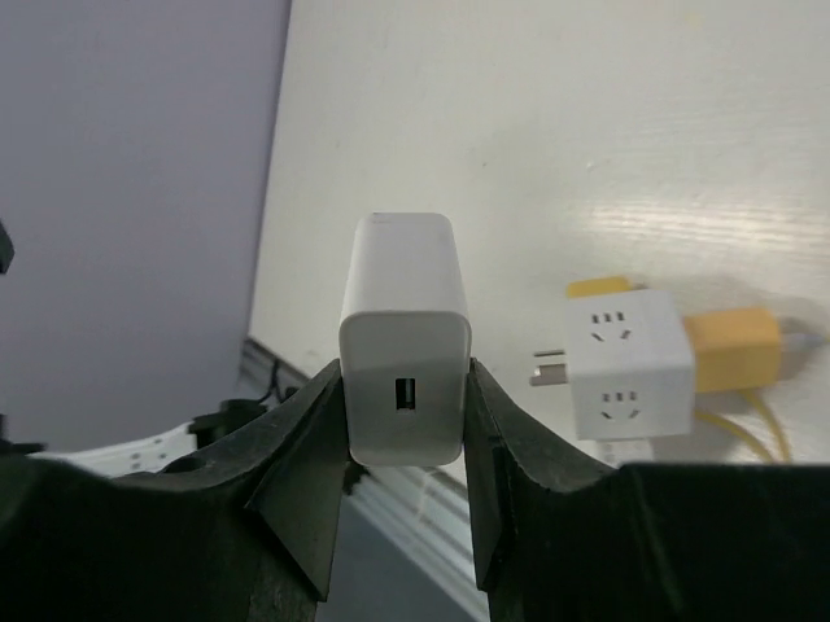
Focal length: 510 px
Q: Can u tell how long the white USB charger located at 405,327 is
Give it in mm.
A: Probably 74 millimetres.
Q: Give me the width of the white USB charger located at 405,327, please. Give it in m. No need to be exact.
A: 0.03 metres, roughly.
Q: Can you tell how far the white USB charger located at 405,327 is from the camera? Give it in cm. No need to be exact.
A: About 12 centimetres.
